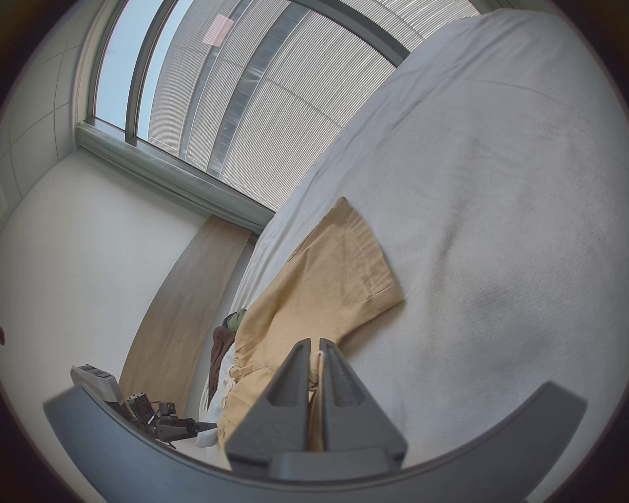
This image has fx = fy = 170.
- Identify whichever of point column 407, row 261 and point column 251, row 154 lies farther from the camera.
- point column 251, row 154
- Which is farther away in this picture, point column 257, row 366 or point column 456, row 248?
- point column 257, row 366
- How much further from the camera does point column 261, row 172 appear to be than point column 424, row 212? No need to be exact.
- ~41 inches
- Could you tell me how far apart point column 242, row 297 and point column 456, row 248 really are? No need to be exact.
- ~33 inches
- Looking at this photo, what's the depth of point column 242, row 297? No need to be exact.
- ~30 inches
